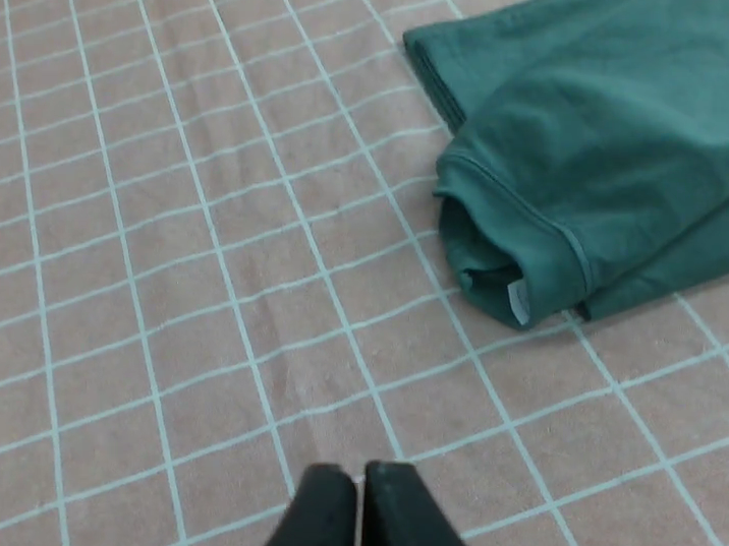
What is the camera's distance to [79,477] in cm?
38.5

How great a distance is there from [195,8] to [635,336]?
0.376 m

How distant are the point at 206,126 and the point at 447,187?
167mm

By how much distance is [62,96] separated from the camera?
57.1cm

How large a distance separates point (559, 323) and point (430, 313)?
0.188 feet

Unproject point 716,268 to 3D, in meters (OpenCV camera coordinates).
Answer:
(0.155, -0.002, 0.411)

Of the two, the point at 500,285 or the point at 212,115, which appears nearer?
the point at 500,285

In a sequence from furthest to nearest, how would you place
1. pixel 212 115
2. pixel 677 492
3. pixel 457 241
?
pixel 212 115, pixel 457 241, pixel 677 492

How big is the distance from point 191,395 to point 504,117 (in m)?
0.200

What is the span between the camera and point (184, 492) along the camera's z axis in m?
0.373

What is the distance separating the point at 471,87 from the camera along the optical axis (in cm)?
50.7

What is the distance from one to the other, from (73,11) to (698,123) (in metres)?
0.423

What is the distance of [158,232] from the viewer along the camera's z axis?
47.9 cm

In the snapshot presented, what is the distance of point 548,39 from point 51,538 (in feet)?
1.218

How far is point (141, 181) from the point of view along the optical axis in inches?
19.98

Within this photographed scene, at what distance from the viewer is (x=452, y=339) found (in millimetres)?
407

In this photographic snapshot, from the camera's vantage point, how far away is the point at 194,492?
0.372 m

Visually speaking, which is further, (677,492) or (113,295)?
(113,295)

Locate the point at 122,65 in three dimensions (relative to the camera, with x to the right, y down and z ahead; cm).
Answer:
(-15.4, -13.2, 58.5)

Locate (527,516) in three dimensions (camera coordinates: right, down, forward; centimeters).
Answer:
(6.2, 9.2, 34.7)

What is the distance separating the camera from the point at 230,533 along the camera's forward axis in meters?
0.357

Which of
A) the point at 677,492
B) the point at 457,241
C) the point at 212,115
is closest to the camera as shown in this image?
the point at 677,492

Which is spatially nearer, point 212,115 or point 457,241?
point 457,241
